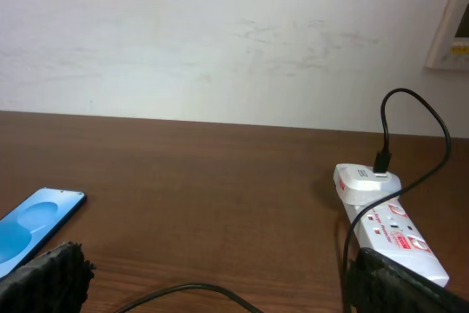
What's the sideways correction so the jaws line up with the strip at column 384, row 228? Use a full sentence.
Seen from the wrist camera, the strip at column 384, row 228 is offset from the fingertips by 18.2 cm right.
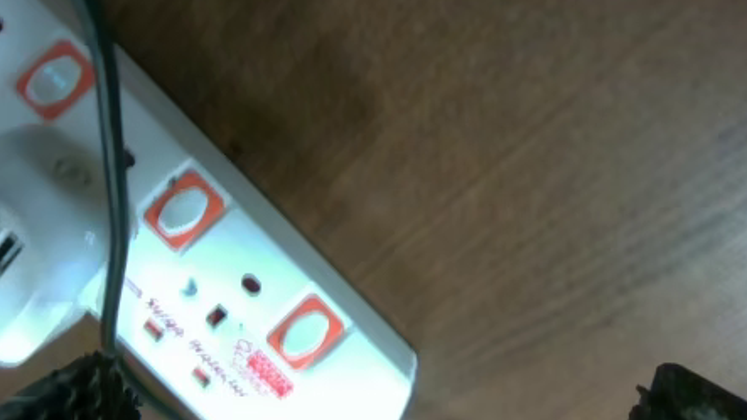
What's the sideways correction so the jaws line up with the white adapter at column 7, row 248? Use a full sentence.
Seen from the wrist camera, the white adapter at column 7, row 248 is offset from the fingertips by 10.1 cm left.
